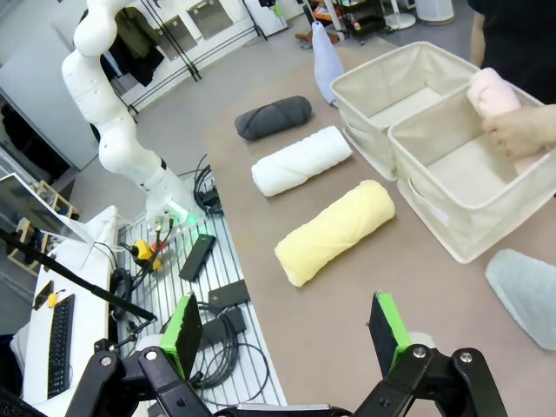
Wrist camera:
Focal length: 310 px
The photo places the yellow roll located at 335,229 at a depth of 0.52 metres.
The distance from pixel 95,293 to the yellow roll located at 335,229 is 0.52 metres.
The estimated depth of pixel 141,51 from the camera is 3.33 metres.
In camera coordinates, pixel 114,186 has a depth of 3.17 metres.
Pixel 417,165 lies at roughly 0.43 metres from the camera.
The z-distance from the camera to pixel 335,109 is 0.81 metres.
